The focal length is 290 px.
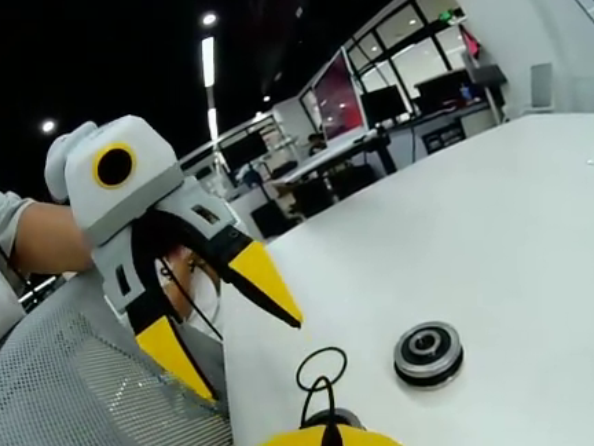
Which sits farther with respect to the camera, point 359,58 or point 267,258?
point 359,58

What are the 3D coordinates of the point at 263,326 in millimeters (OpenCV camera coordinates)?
(-38, 111, 301)

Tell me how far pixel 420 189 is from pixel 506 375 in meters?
0.414

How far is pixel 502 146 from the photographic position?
20.65 inches

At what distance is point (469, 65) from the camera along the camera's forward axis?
1904 millimetres

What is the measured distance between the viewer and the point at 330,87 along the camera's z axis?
80.0 centimetres

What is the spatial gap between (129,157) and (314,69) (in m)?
5.259

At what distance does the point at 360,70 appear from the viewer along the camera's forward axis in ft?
13.828

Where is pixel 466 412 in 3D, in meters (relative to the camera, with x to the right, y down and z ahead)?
(0.086, 0.093, 0.106)

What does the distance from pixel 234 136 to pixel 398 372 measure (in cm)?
560.8

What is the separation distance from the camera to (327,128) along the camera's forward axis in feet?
3.067

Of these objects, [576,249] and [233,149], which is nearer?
[576,249]

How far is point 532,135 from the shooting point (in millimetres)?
524

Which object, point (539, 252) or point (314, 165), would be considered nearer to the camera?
point (539, 252)

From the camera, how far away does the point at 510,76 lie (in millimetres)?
1651

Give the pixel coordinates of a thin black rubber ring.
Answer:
(321, 351)

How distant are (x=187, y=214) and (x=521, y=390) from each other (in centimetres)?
21.7

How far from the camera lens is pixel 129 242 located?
164 mm
